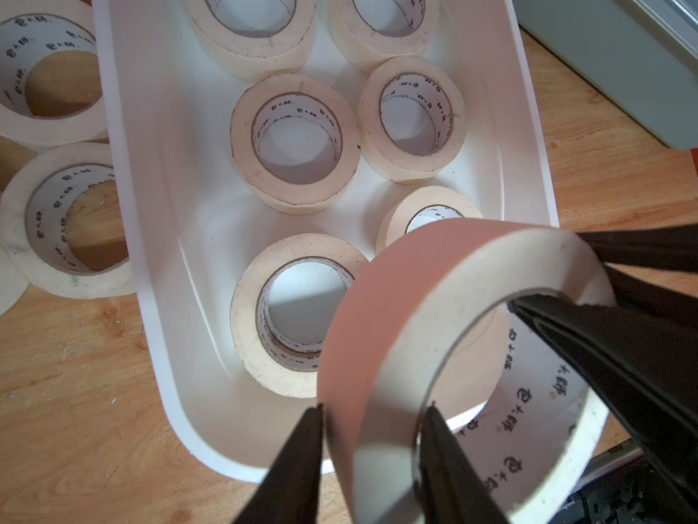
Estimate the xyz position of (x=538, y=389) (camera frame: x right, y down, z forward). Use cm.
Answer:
(8.4, 5.3, 12.6)

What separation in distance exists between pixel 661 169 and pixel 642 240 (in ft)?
1.639

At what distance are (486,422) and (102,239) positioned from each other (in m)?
0.320

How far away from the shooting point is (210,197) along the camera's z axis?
11.05 inches

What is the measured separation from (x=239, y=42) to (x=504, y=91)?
0.849 feet

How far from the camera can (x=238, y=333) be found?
21.2 centimetres

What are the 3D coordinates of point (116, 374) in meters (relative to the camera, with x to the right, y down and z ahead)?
(-0.197, 0.089, 0.264)

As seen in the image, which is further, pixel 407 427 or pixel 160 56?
pixel 160 56

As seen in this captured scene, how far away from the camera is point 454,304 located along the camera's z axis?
0.075 metres

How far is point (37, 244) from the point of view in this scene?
0.233 m

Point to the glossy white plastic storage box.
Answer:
(160,182)

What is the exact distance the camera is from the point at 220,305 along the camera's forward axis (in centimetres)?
27.2

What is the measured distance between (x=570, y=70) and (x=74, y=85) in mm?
564

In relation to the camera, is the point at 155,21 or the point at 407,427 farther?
the point at 155,21

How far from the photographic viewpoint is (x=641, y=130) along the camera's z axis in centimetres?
39.7

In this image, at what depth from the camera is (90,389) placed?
260 mm

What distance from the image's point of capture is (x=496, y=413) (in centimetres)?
13.5

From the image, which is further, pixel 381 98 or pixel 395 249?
pixel 381 98
